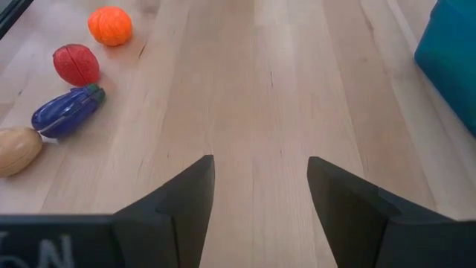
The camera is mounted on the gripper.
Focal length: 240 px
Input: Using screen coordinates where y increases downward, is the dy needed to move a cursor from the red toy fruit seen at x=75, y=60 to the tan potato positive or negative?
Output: Positive.
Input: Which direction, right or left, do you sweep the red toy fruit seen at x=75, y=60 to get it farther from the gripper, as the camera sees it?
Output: Left.
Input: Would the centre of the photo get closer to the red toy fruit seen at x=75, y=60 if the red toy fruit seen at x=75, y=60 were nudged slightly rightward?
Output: Yes.
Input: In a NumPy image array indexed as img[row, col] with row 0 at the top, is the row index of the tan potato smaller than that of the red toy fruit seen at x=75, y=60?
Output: No.
